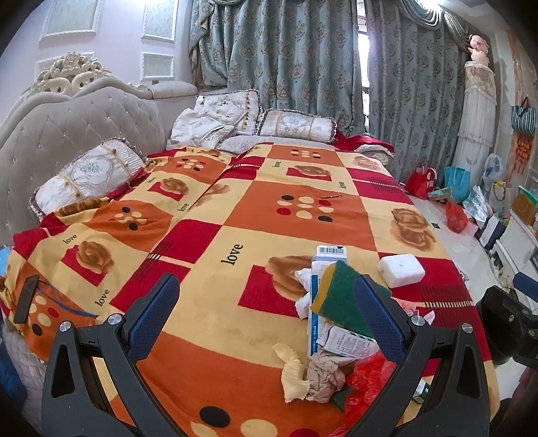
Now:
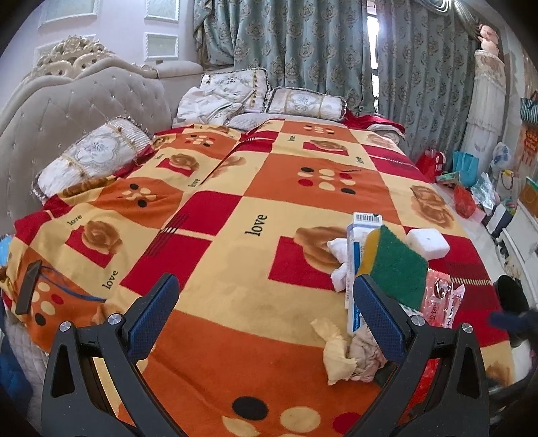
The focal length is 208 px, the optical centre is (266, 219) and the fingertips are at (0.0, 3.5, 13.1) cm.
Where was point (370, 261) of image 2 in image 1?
[323, 293]
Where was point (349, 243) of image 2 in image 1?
[311, 274]
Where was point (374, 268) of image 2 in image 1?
[325, 301]
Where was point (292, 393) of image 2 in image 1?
[252, 407]
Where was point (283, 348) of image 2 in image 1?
[246, 367]
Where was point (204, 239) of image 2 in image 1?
[184, 266]
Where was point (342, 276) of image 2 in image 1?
[305, 304]
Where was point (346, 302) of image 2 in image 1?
[308, 328]
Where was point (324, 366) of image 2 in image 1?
[282, 386]
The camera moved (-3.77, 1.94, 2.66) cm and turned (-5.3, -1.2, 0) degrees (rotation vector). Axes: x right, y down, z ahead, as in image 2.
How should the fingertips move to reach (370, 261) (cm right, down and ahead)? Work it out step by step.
Match in image 1: (323, 293)
Lens distortion: too large to triangulate
Depth by eye ≈ 18.3 cm
Right of the camera ≈ 10.2 cm
Down from the camera ≈ 4.0 cm
Offset = (right, down, depth) - fingertips = (10.2, 4.0, 18.3) - (0.0, 3.5, 13.1) = (10.2, 0.5, 5.2) cm
Between the fingers? no
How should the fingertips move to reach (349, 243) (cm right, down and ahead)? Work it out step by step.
Match in image 1: (311, 274)
Lens distortion: too large to triangulate
Depth by eye ≈ 23.3 cm
Right of the camera ≈ 9.9 cm
Down from the camera ≈ 2.8 cm
Offset = (right, down, depth) - fingertips = (9.9, 2.8, 23.3) - (0.0, 3.5, 13.1) = (9.9, -0.7, 10.2) cm
Between the fingers? no
